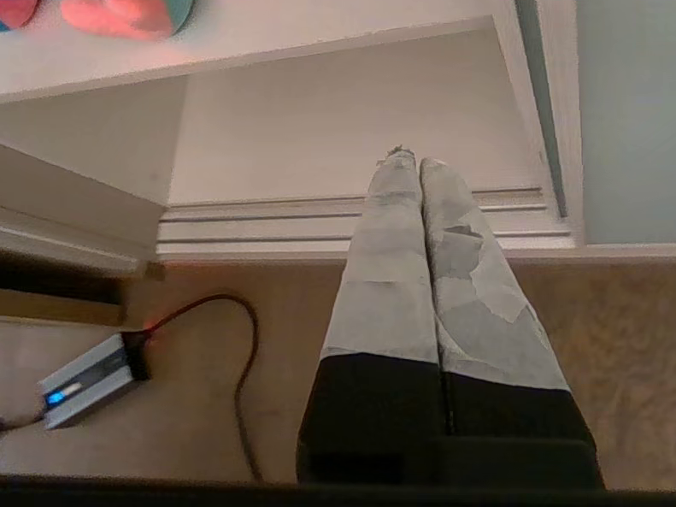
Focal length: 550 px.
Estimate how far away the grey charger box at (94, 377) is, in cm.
113.4
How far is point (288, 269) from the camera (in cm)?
106.2
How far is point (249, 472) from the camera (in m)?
0.97
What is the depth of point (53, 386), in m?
1.12
